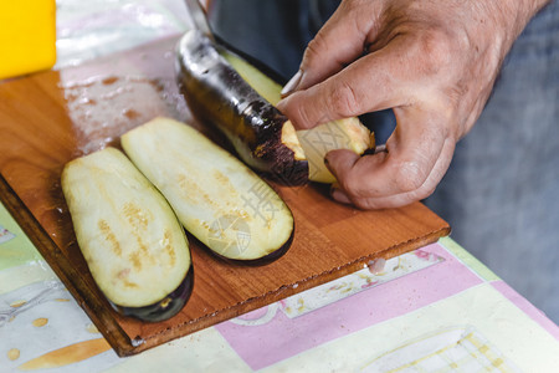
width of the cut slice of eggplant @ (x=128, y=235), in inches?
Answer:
Around 2.6 inches across.
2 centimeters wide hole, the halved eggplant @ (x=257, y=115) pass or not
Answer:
No.
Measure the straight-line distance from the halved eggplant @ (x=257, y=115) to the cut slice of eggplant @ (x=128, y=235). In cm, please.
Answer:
Straight line: 14.8 centimeters.
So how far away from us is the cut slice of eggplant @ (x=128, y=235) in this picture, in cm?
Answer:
Roughly 68.1 centimeters from the viewpoint.
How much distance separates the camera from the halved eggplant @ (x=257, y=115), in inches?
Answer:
I'd say 30.3 inches.
